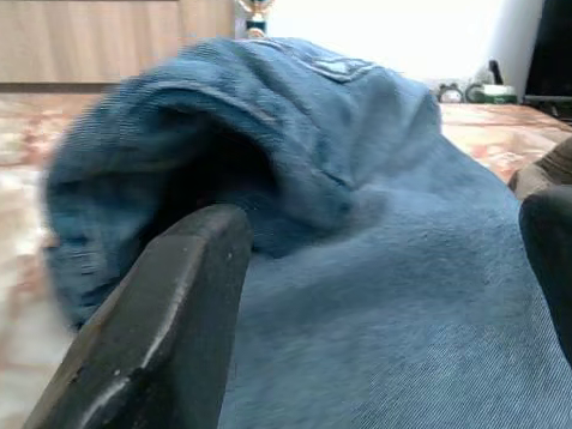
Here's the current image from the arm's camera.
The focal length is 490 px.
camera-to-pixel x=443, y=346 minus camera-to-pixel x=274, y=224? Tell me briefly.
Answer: My estimate is -2.9 centimeters.
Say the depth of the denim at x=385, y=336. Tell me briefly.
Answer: Roughly 14.7 centimeters.
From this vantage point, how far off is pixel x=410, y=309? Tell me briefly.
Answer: About 15.0 centimeters from the camera.
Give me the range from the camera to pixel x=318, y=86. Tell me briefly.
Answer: Approximately 20.0 centimeters.
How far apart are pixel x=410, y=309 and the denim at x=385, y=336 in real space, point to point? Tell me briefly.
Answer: About 1.2 centimeters, straight-line.
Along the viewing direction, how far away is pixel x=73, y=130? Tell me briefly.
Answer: 17.2 centimeters.
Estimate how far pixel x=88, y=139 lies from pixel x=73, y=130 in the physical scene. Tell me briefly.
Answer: It comes to 1.2 centimeters.
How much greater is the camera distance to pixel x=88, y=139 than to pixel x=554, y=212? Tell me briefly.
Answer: Depth difference is 7.9 centimeters.
